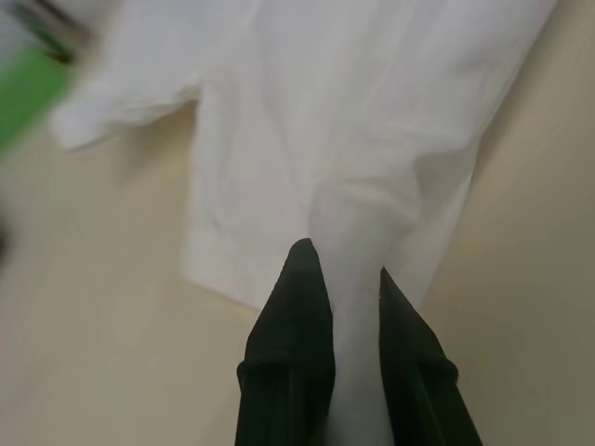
### Tell me how far into the scene the surface at x=435, y=246 sits, measured from the camera. (Unit: millimetres)
118

### Which is closer to where the photo was taken from, the surface at x=457, y=241 or the surface at x=288, y=268?
surface at x=288, y=268

### depth of the surface at x=353, y=354
(Unit: millimetres)
63

### Compute the depth of the surface at x=341, y=285 in camera coordinates. (Unit: millimetres)
71

### What depth would a depth sensor at the camera report for the surface at x=421, y=261 (millimetres)?
116

### Give the depth of the surface at x=427, y=260 relative to the camera. (Unit: millimetres)
117

